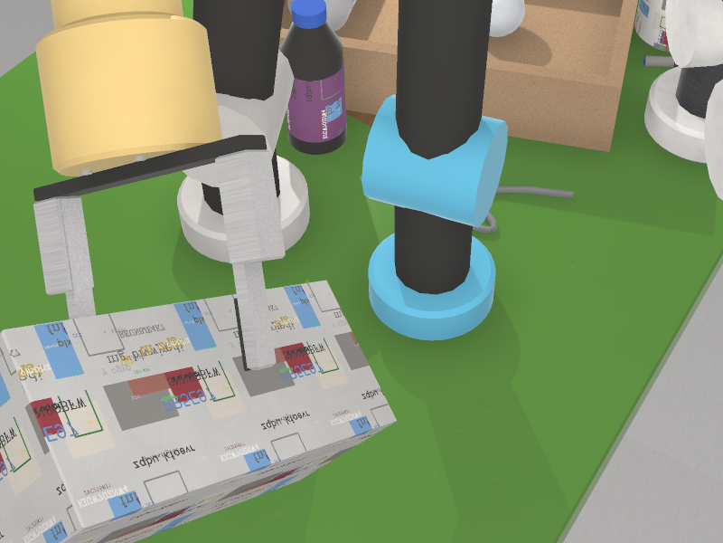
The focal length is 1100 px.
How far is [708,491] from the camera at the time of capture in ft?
5.767

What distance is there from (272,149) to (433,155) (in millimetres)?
148

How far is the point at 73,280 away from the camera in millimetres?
491

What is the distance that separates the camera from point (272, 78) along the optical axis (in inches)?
33.28

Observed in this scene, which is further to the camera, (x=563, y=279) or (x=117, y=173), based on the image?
(x=563, y=279)

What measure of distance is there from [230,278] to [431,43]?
31.5 centimetres

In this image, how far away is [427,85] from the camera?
2.375 feet

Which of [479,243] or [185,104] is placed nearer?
[185,104]

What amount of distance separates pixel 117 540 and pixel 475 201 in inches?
15.95

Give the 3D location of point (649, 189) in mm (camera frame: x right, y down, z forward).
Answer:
(258, -73, 991)

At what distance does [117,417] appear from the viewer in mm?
397

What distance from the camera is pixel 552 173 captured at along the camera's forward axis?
1.008 meters

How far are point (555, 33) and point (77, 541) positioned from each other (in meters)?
0.888

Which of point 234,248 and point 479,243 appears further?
point 479,243

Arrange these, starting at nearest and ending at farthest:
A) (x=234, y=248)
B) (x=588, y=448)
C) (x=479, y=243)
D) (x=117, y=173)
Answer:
(x=234, y=248) < (x=117, y=173) < (x=588, y=448) < (x=479, y=243)

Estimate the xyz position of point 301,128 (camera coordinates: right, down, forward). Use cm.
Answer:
(-5.5, -13.1, 101.3)

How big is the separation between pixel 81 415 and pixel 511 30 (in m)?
0.833

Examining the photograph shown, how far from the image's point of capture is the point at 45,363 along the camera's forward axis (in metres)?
0.388

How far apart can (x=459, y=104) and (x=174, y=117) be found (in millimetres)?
334

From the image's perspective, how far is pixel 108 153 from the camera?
0.430 metres

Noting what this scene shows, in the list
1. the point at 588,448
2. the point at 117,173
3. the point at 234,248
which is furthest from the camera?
the point at 588,448

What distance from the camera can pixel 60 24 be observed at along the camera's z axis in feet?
1.470

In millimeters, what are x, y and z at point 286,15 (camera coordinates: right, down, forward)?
(-80, -273, 1179)
